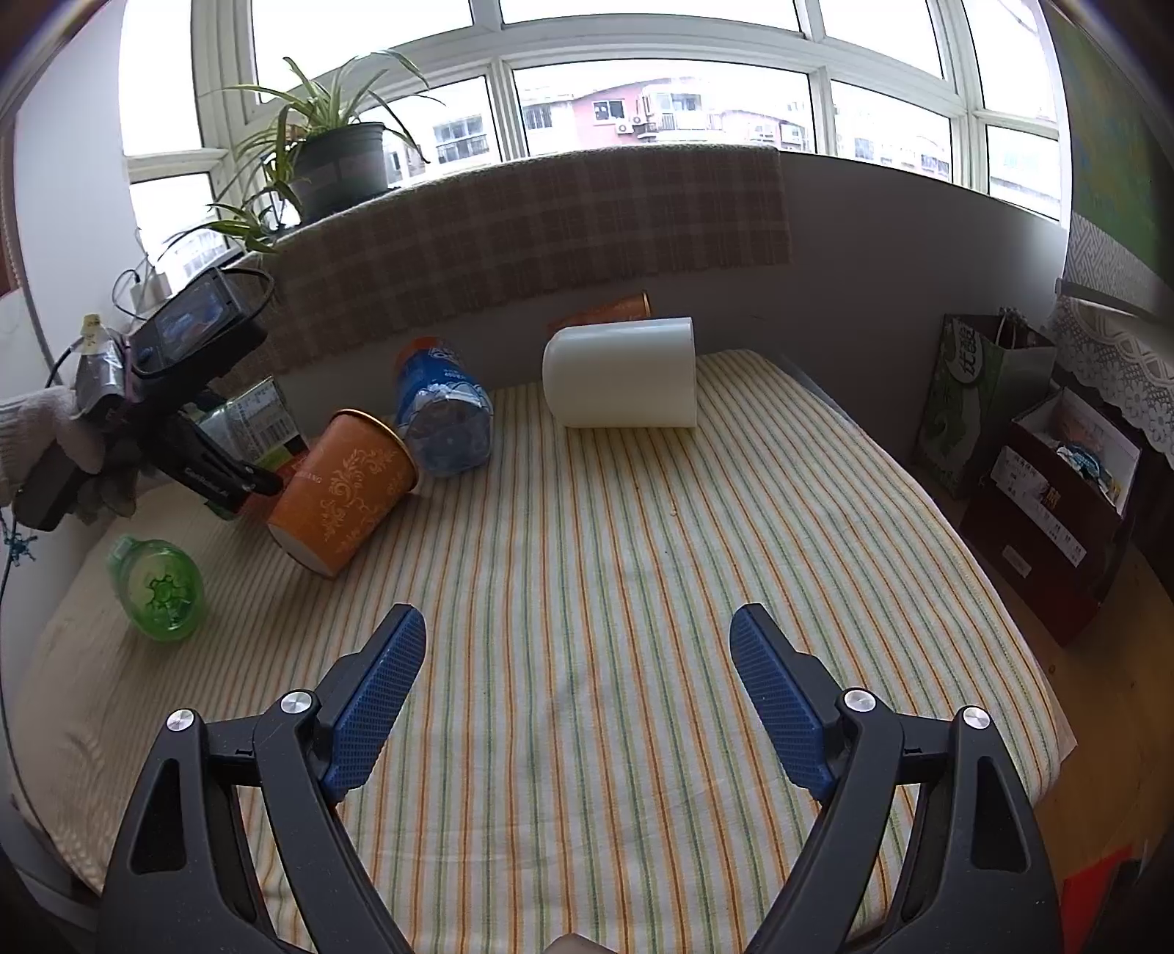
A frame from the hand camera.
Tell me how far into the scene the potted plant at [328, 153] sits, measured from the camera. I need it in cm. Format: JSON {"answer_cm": 35}
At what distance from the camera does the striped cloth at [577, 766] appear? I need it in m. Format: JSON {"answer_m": 0.14}
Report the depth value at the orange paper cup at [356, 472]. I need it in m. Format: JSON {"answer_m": 0.23}
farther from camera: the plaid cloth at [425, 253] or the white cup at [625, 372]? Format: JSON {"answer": "plaid cloth"}
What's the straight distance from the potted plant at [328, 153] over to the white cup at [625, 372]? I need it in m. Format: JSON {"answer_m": 0.45}
